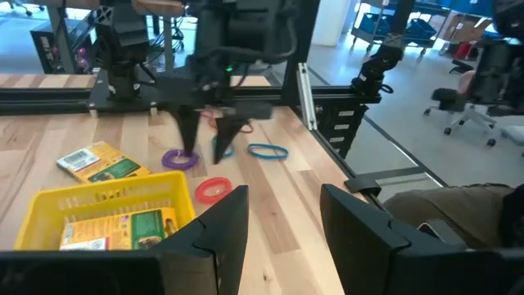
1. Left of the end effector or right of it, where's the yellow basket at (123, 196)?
left
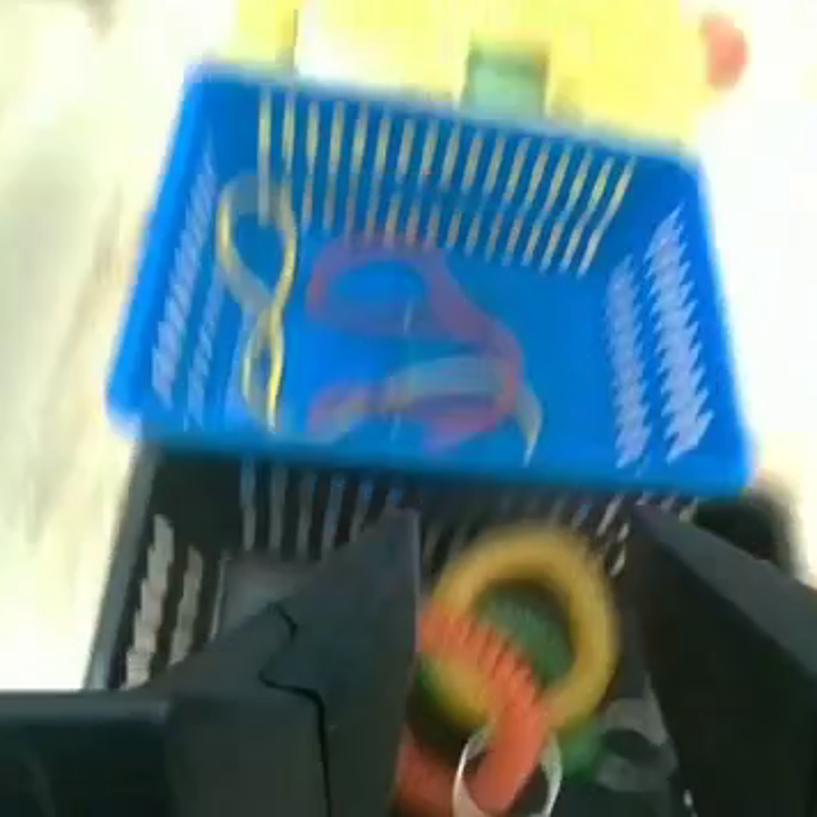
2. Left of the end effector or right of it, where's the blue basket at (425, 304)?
left
